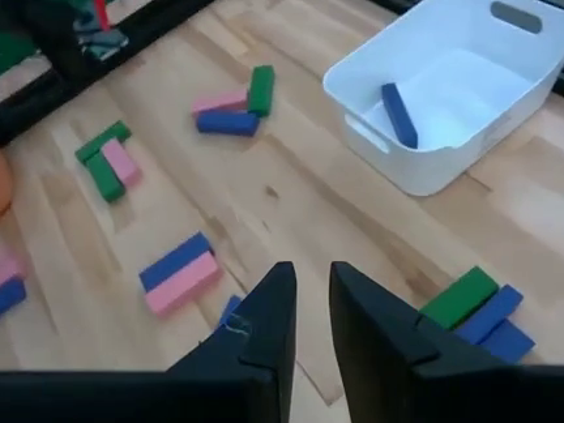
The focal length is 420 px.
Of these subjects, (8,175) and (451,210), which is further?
(8,175)

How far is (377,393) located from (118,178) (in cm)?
48.2

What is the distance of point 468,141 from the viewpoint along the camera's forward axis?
0.351 meters

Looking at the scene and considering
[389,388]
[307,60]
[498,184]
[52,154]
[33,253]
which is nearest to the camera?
[389,388]

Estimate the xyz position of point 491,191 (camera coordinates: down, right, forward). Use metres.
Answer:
(-0.018, 0.189, 0.384)

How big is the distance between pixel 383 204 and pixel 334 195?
49 millimetres

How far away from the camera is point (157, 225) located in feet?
1.520

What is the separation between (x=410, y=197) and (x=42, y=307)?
39.5 centimetres

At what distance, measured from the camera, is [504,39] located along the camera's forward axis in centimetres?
42.4

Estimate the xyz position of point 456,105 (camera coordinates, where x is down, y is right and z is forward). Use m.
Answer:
(-0.110, 0.179, 0.437)

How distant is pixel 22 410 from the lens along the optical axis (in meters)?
0.035

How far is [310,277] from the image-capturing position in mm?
386

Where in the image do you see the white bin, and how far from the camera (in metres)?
[452,77], 0.456 metres

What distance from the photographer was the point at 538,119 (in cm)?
40.9

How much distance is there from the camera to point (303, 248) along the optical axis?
1.324ft

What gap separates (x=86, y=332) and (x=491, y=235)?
0.389m

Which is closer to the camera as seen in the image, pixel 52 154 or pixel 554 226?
pixel 554 226

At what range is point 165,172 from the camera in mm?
502
